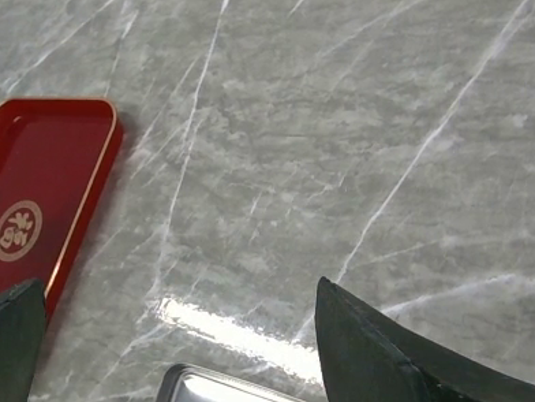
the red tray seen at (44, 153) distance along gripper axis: 276 millimeters
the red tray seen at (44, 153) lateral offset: left by 133 millimeters
